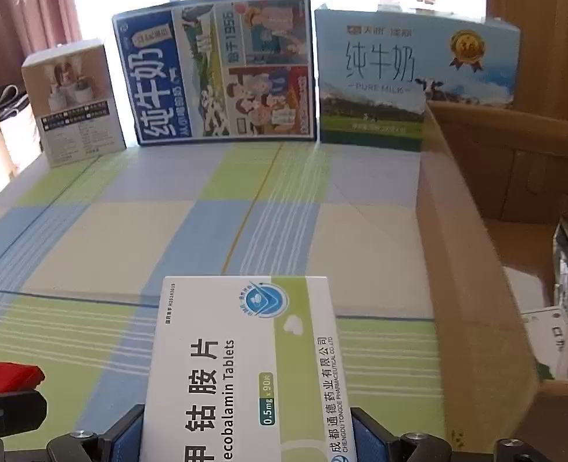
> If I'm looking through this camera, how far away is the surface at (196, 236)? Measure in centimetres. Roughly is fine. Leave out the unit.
45
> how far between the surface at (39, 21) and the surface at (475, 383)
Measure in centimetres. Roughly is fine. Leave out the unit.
174
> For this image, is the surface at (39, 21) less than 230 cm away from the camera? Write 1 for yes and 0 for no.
1
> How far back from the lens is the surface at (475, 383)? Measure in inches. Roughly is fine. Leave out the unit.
8
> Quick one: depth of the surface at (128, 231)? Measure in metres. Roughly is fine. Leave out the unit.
0.47
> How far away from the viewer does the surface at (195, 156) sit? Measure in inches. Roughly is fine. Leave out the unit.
24
